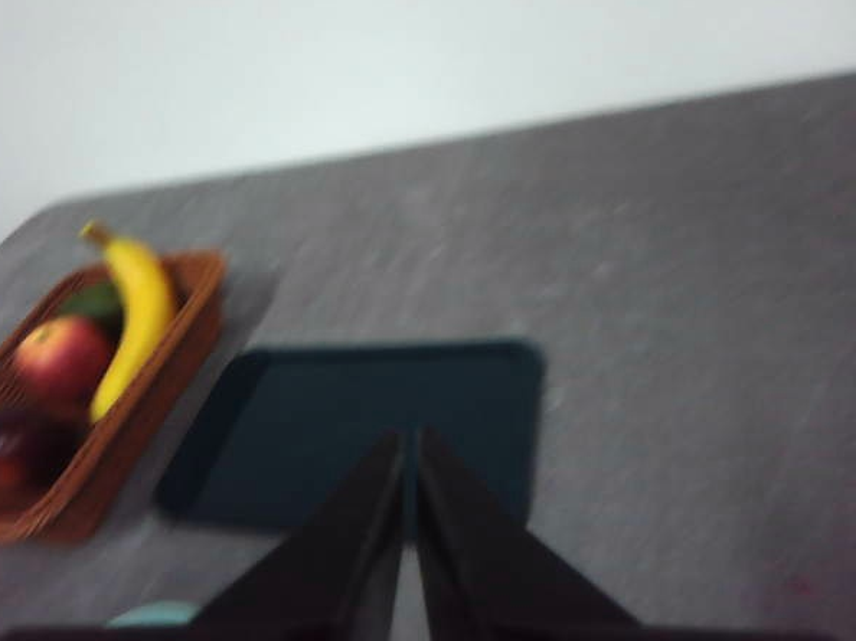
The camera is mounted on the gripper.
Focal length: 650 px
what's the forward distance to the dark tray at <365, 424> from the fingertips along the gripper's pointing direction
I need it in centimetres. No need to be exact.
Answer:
Roughly 29 cm.
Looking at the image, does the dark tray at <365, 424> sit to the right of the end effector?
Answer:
No
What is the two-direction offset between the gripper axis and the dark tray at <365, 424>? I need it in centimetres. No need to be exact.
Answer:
3 cm to the left; 18 cm down.
